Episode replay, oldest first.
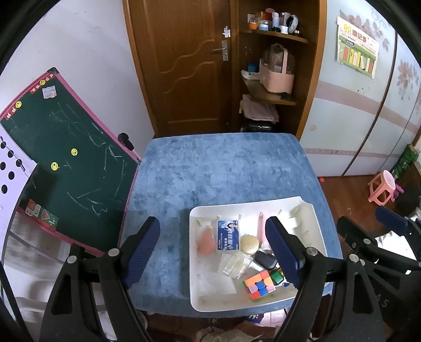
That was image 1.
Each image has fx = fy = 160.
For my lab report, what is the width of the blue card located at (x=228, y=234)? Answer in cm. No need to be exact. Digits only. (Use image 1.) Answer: 5
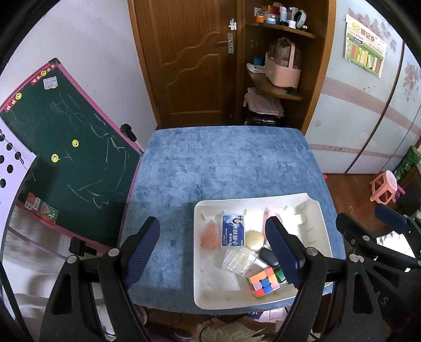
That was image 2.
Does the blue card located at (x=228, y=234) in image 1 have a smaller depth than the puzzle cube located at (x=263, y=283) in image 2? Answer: No
